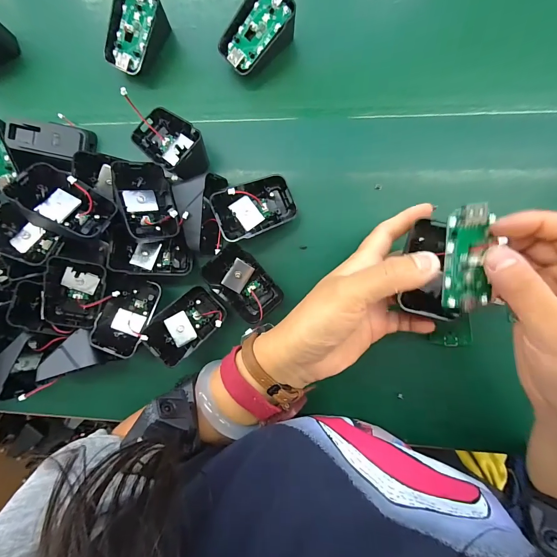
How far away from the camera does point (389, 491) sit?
0.19m

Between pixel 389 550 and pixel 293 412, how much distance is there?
0.09 meters

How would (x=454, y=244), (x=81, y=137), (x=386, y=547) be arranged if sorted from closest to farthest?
(x=386, y=547), (x=454, y=244), (x=81, y=137)

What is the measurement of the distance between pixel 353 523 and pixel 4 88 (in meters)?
0.49

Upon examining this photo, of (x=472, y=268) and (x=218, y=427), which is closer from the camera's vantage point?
(x=472, y=268)

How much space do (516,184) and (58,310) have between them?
0.42 metres

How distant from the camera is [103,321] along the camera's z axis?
0.28m

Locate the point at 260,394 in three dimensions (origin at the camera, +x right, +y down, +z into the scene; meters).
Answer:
(-0.013, 0.081, 0.223)

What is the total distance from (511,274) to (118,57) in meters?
0.36

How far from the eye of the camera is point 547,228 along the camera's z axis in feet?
0.60

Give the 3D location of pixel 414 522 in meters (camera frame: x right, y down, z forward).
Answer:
(0.070, 0.126, 0.171)

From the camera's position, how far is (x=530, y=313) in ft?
0.58

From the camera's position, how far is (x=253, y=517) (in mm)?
148

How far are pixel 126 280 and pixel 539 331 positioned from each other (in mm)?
306

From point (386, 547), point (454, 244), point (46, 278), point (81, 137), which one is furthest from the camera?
point (81, 137)

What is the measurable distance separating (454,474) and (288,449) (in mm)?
129

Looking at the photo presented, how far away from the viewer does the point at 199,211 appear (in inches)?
9.94

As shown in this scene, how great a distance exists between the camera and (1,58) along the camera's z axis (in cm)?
30.0

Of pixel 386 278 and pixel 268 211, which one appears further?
pixel 268 211

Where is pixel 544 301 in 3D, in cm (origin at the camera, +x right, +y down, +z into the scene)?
(14.2, 1.2, 17.5)

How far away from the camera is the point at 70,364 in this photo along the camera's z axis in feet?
0.88

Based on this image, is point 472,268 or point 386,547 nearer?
point 386,547

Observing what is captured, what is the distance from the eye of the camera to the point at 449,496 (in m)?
0.21
